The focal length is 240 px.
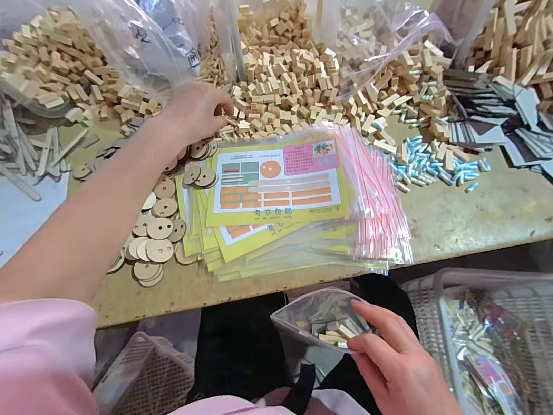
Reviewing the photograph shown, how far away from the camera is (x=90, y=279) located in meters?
0.25

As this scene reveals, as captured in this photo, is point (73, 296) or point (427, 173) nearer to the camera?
point (73, 296)

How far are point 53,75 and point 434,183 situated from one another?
2.233 ft

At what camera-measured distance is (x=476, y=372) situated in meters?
0.85

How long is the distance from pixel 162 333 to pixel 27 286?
999 millimetres

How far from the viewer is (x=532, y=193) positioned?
38.1 cm

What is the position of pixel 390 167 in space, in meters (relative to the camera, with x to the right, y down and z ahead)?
(0.185, -0.065, 0.393)

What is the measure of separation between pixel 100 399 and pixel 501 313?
4.898 feet

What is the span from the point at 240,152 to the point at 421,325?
877mm

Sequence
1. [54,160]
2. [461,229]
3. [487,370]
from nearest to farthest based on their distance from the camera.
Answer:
[461,229]
[54,160]
[487,370]

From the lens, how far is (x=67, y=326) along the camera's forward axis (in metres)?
0.20

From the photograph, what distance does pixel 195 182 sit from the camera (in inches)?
15.13

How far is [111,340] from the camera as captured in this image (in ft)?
3.64

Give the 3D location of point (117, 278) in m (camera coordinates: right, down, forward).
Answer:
(-0.228, 0.101, 0.346)

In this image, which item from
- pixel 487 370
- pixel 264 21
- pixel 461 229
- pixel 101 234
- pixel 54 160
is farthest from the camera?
pixel 487 370

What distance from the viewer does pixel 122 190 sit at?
26.9 cm

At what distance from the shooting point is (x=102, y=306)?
334mm

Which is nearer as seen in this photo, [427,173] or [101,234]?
[101,234]

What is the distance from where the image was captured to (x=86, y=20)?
0.47 metres

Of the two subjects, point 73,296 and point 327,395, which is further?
point 327,395

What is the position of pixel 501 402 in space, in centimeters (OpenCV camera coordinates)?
(74.0, 64.1, 79.5)

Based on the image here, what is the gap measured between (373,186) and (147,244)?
0.34 meters

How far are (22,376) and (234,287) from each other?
210 mm
